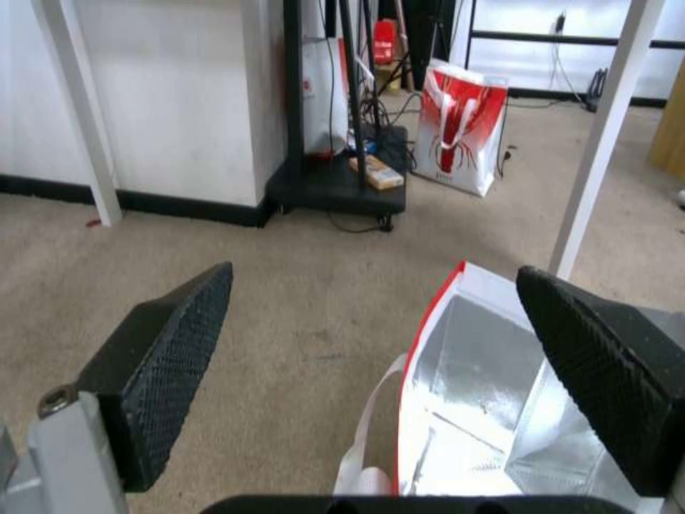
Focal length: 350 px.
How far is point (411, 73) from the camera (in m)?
2.587
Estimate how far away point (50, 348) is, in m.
0.650
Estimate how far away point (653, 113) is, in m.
2.356
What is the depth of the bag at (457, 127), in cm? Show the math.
Real size ~ 27.5 cm
Edges: (419, 121), (499, 134)
Apparent size = sqrt((499 - 419)**2 + (134 - 121)**2) = 81 px
Distance from the camera = focal length * real size / apparent size = 350 * 27.5 / 81 = 118.8 cm
